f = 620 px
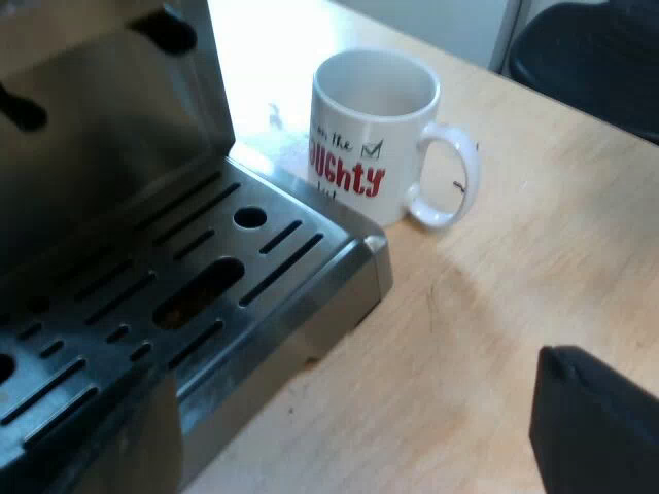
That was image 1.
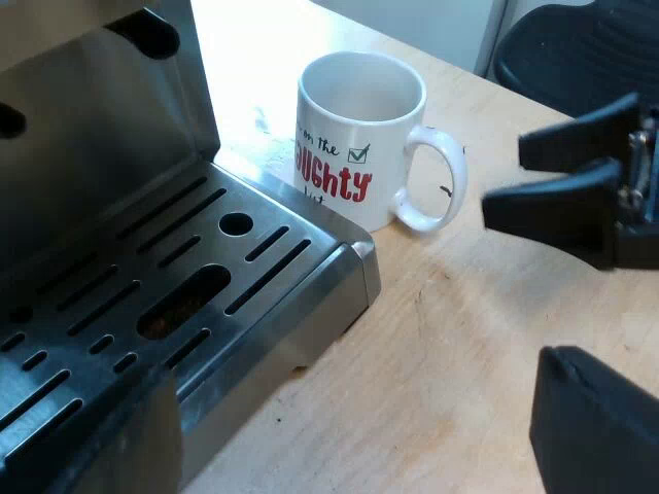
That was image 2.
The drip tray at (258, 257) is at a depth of 13.0 inches.
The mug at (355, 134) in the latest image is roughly 4.1 inches across.
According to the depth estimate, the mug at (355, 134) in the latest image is 14.3 inches from the camera.
